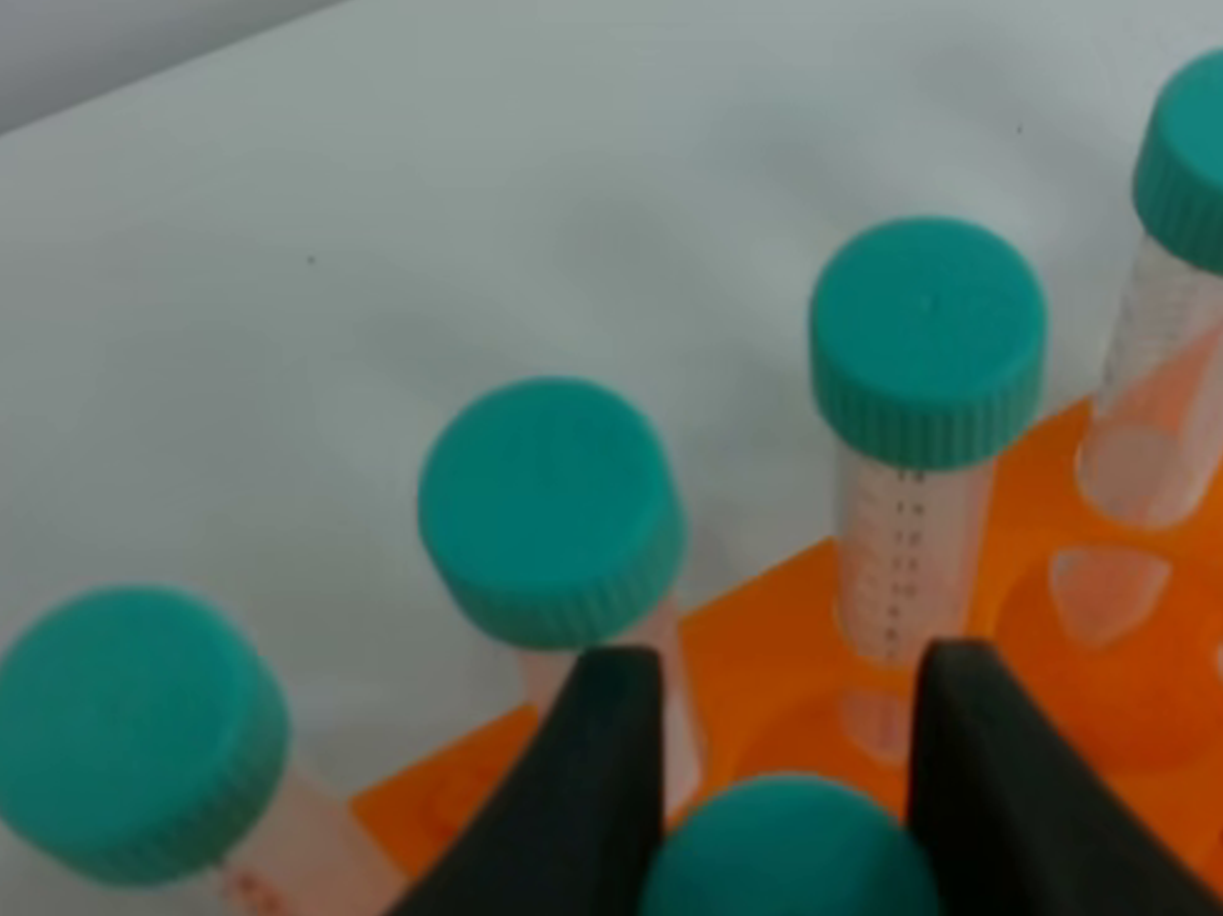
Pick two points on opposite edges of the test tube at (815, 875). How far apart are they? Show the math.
Real span ≈ 2.0 cm
Endpoints: (649, 875), (931, 875)
Apparent span = 931 - 649 = 282 px
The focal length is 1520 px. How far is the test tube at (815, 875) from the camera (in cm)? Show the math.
Distance from the camera = focal length · real span / apparent span = 1520 · 2.0 / 282 = 10.8 cm
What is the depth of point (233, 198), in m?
0.323
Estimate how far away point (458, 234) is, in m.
0.314
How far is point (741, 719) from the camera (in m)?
0.186
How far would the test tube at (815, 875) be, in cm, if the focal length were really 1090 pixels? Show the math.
Distance from the camera = focal length · real span / apparent span = 1090 · 2.0 / 282 = 7.7 cm
